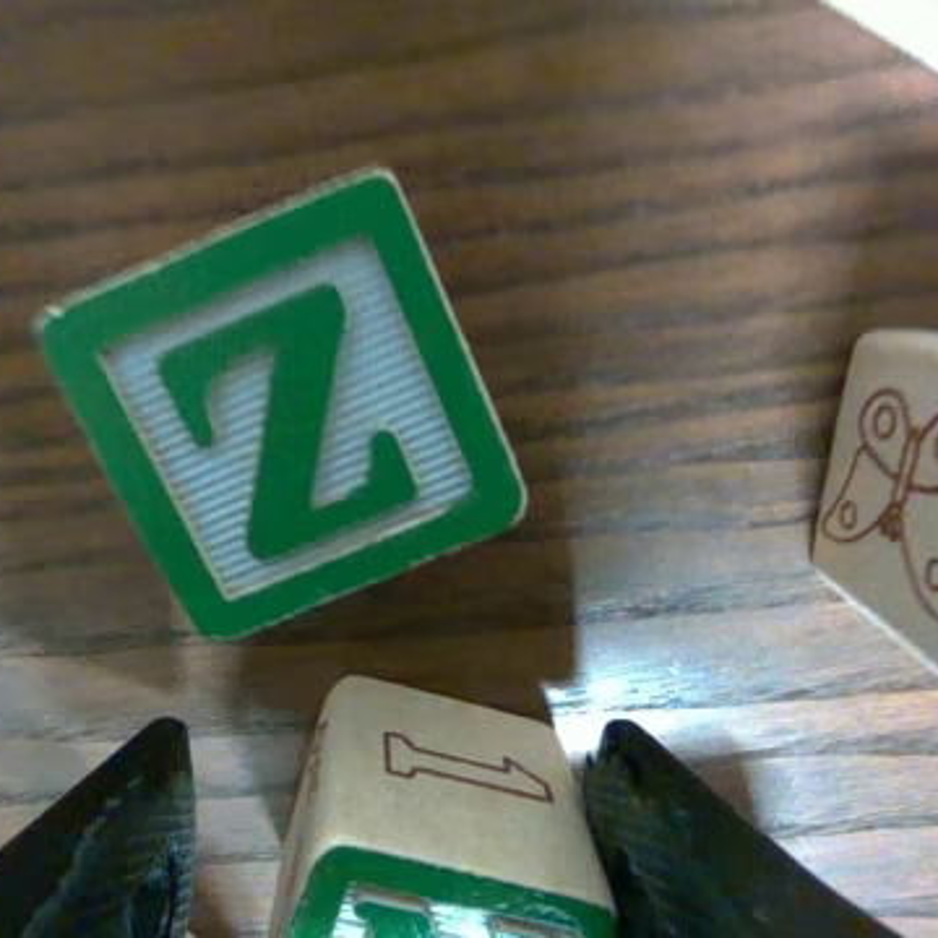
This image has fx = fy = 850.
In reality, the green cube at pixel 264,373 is 2.9 cm wide.
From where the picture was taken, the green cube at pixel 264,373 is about 6.4 cm away.
